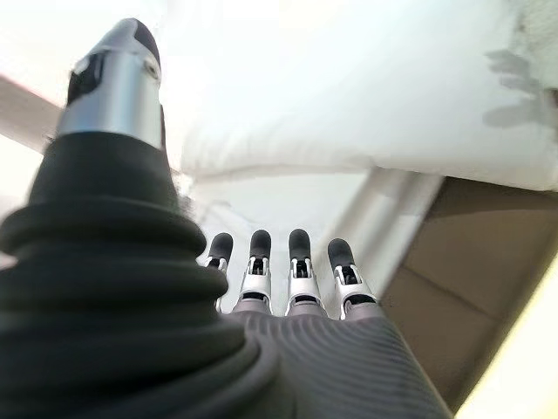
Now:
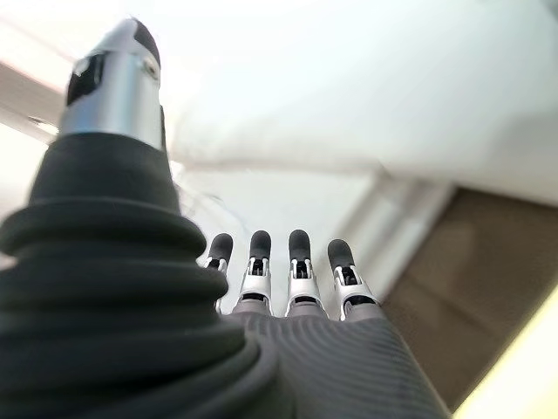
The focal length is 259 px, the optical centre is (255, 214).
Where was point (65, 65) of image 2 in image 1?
hidden
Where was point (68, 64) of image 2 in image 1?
hidden
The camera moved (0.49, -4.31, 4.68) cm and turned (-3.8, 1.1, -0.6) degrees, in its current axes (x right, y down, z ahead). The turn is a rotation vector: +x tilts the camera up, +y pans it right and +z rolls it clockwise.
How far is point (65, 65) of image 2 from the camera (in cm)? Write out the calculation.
In image 1: hidden, so can't triangulate
Estimated depth ≈ 245.6 cm
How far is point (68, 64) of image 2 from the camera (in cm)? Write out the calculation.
In image 1: hidden, so can't triangulate
Estimated depth ≈ 245.0 cm
